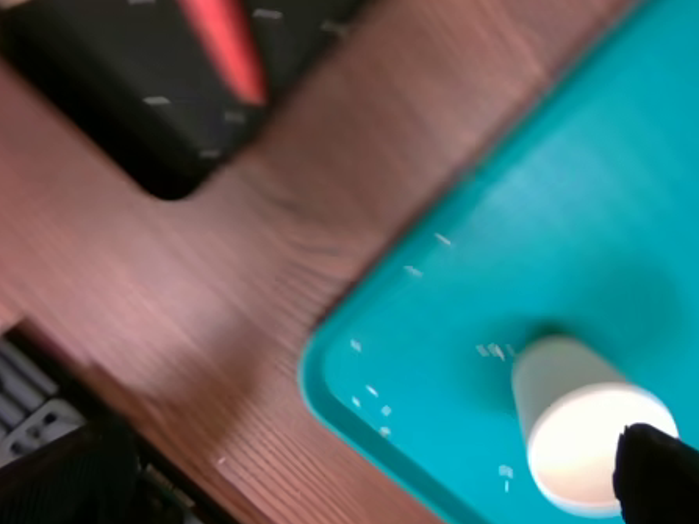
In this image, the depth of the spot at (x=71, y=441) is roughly 3.2 inches.
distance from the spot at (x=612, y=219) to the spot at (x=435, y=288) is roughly 4.6 inches
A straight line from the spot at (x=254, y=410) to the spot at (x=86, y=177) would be 7.4 inches long.
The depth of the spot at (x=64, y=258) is 13.3 inches.
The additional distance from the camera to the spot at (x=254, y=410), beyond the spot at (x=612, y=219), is 2.3 inches.
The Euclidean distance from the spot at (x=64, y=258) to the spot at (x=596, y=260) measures 13.5 inches.
